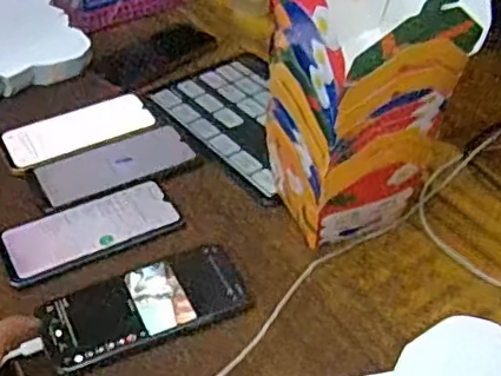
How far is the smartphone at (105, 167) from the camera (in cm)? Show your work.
Edges: (41, 191), (187, 142)
True span parallel to the image plane: about 15.9 cm
Span in the image = sqrt((187 - 41)^2 + (191 - 142)^2) = 154 px
Focal length: about 690 px
Depth = focal length * true span / span in the image = 690 * 15.9 / 154 = 71.2 cm
